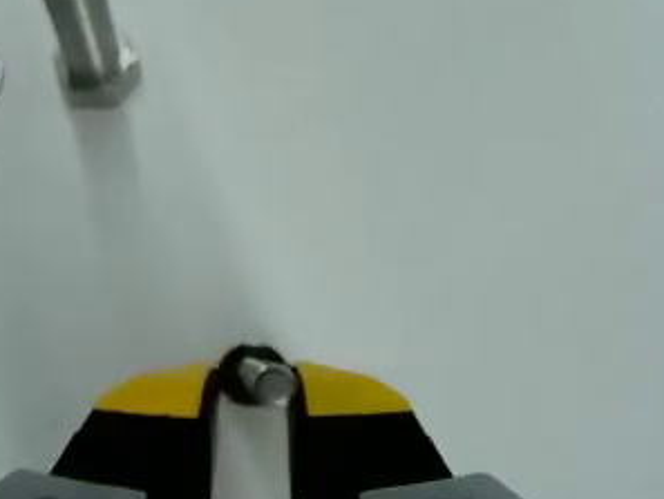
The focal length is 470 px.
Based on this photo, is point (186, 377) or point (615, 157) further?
point (615, 157)

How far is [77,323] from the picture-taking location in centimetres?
13.5

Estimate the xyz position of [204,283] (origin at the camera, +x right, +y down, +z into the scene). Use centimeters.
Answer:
(-4.0, 1.1, 14.9)

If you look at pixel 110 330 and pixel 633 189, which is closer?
pixel 110 330

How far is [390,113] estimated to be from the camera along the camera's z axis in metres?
0.182

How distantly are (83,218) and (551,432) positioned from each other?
195 millimetres

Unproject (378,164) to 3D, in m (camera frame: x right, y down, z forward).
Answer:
(0.018, -0.031, 0.175)

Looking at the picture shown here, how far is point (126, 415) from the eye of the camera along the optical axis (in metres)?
0.079

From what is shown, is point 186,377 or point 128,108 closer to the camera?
point 186,377

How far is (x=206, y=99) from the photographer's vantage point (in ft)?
0.536

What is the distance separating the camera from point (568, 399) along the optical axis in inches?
6.89

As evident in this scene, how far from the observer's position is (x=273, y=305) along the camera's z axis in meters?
0.154

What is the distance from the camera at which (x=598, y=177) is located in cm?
20.6

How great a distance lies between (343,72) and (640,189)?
171 mm

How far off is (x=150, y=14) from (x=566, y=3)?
9.36 inches

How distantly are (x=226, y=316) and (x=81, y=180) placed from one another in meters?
0.068

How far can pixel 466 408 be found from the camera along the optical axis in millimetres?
163

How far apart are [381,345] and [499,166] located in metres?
0.089

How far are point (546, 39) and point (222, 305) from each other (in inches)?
8.31

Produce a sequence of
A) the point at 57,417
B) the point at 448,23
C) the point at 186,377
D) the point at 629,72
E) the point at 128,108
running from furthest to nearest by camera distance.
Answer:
the point at 629,72, the point at 448,23, the point at 128,108, the point at 57,417, the point at 186,377

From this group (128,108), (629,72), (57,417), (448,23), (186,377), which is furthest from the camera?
(629,72)

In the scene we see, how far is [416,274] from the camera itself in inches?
6.66

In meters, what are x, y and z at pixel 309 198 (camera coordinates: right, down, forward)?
(-0.008, -0.018, 0.165)
